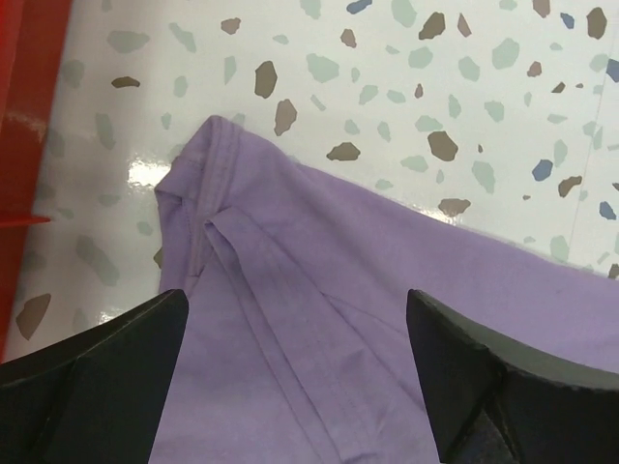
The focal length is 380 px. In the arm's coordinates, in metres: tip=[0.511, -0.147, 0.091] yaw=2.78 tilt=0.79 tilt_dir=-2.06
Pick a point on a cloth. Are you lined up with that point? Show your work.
Cloth: pixel (297, 265)
Spot straight below the gripper: (283, 269)
Gap right in the picture ≈ 0.007 m
Gap up in the picture ≈ 0.003 m
Picture right, in the arm's axes = (cos(yaw), sin(yaw)) = (cos(2.78), sin(2.78)) = (-0.935, 0.354)
Picture up, in the arm's axes = (-sin(yaw), cos(yaw)) = (-0.354, -0.935)
Move = gap right × picture right + gap up × picture up = 0.007 × (-0.935, 0.354) + 0.003 × (-0.354, -0.935) = (-0.008, 0.000) m
New position = tip + move = (0.511, -0.147) + (-0.008, 0.000) = (0.503, -0.147) m
Length of the move = √((-0.008)² + 0.000²) = 0.008 m
Lined up (within 0.02 m)? 0.008 < 0.02, so yes
